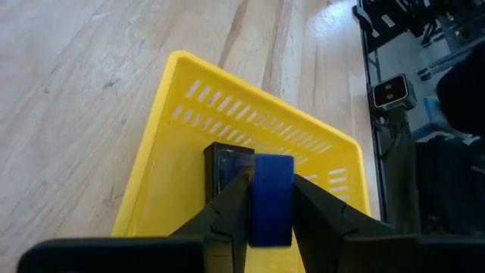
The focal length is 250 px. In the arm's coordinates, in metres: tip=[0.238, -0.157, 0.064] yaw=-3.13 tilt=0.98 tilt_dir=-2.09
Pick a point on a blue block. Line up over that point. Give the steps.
Blue block: pixel (270, 199)
Where the gripper would land: (192, 206)
Gap right in the picture ≈ -0.009 m (measured parallel to the ground, though from here the point appears right of the landing spot)
Gap up in the picture ≈ -0.011 m (measured parallel to the ground, though from here the point appears above the landing spot)
Picture right, in the arm's axes = (cos(yaw), sin(yaw)) = (cos(-3.13), sin(-3.13)) = (-1.000, -0.012)
Picture up, in the arm's axes = (-sin(yaw), cos(yaw)) = (0.012, -1.000)
Move = gap right * picture right + gap up * picture up = -0.009 * (-1.000, -0.012) + (-0.011) * (0.012, -1.000) = (0.009, 0.011) m
New position = tip + move = (0.238, -0.157) + (0.009, 0.011) = (0.247, -0.146) m
Distance to move = sqrt(0.009^2 + 0.011^2) = 0.014 m
Lined up before the move (within 0.02 m)? 0.014 < 0.02, so yes
